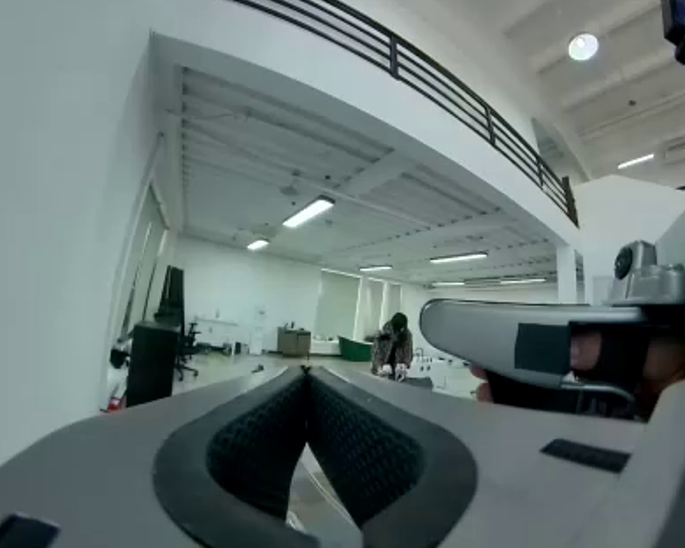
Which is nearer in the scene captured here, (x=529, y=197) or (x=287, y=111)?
(x=287, y=111)

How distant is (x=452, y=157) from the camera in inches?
74.49

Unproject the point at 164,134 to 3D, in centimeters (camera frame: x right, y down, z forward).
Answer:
(-151.2, -118.8, 177.5)

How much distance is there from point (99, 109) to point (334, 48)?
1416 millimetres

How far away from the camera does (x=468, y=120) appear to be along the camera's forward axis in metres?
2.567

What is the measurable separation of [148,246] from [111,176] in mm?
2934

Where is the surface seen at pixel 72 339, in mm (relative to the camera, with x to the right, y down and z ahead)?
(-1341, 387, 946)

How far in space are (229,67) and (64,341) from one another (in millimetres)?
1647

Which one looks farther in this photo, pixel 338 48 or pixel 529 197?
pixel 529 197

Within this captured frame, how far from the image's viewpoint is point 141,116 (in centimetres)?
117.3

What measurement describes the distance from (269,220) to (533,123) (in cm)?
513.5

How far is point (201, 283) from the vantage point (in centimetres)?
547.9

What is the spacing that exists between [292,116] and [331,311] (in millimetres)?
5912

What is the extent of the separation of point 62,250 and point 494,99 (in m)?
4.862

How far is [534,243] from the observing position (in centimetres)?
436.8

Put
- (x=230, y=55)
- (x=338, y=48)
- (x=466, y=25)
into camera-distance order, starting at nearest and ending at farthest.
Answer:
1. (x=230, y=55)
2. (x=338, y=48)
3. (x=466, y=25)

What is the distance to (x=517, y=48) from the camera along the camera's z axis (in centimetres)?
346.7

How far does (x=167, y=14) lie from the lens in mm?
811

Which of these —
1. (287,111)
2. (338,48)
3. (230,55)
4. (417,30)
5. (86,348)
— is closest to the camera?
(230,55)

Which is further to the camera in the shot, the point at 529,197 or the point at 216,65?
the point at 529,197

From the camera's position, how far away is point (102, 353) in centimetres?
149.6

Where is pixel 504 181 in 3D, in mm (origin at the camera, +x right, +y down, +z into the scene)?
(1613, -855, 2363)

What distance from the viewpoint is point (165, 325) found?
2121 millimetres
